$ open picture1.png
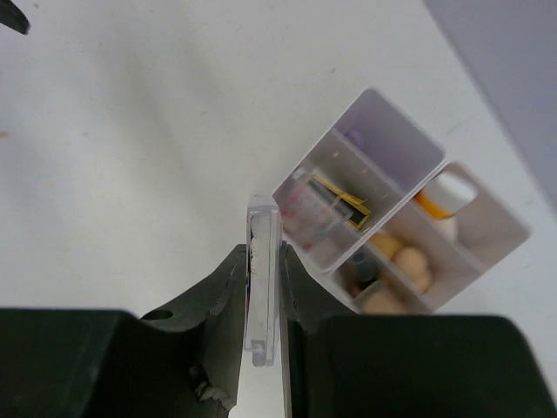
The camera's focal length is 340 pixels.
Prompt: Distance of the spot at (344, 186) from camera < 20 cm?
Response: no

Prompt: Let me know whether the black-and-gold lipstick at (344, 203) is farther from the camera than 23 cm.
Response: yes

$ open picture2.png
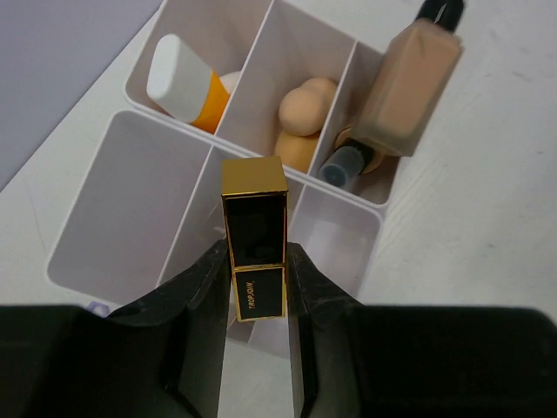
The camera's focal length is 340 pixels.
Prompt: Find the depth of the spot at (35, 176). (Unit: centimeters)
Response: approximately 34.1 cm

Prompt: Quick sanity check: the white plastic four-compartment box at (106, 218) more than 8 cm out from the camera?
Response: yes

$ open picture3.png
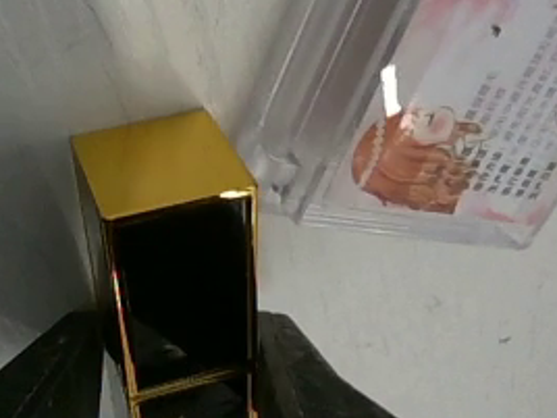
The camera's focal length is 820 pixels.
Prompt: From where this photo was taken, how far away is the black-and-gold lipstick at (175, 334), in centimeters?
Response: approximately 12.6 cm

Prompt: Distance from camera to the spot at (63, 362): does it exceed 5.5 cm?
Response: yes

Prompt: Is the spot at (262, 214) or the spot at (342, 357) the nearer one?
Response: the spot at (262, 214)

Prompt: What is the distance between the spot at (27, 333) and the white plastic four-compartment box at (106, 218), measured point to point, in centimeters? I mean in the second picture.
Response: approximately 16.7 cm

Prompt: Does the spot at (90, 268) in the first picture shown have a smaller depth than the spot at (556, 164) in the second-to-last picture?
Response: no

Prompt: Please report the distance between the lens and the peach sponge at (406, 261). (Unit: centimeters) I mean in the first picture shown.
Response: approximately 35.2 cm

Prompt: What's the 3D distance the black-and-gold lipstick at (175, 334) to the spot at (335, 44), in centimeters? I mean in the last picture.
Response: approximately 5.2 cm

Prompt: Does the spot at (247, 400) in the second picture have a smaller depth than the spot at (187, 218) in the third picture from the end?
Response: yes

